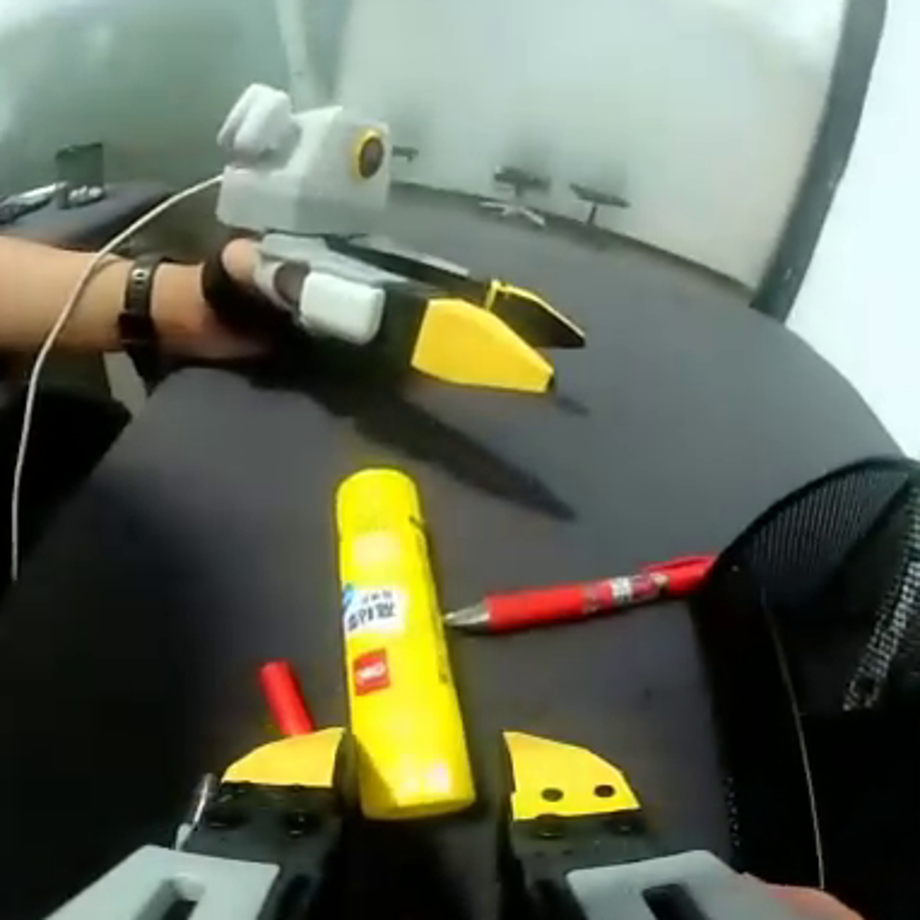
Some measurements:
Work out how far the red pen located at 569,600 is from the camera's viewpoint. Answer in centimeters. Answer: 17.5 cm from the camera.
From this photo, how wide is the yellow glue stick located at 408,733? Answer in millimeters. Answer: Something like 27 mm.
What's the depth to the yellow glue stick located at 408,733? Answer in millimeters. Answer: About 116 mm from the camera.
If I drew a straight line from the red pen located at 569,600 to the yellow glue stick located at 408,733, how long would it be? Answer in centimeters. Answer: It comes to 8.3 cm.
